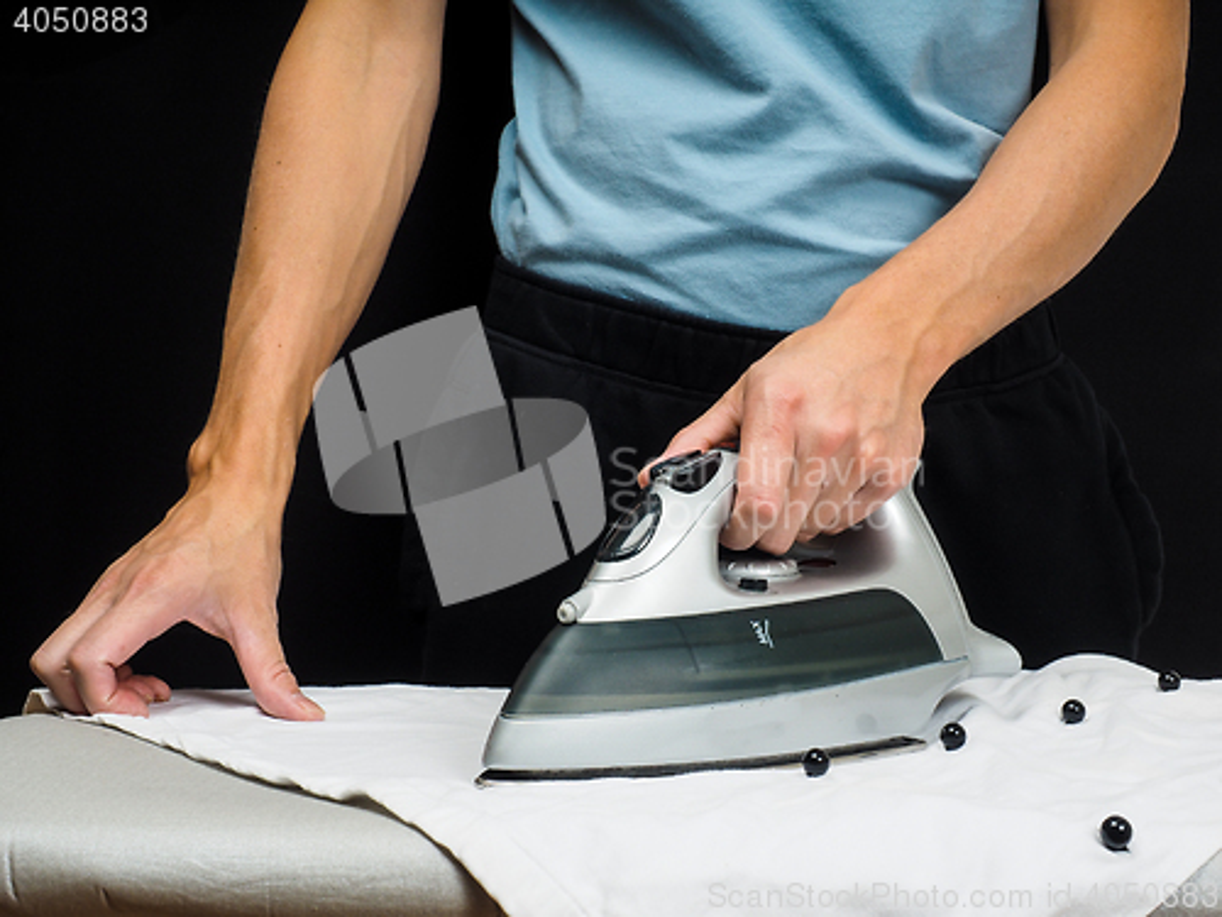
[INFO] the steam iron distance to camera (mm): 824
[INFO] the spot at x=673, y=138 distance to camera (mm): 1058
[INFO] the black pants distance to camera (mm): 1097
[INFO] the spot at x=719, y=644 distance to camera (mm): 820
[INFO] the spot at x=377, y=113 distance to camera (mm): 1154
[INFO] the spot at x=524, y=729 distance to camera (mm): 784
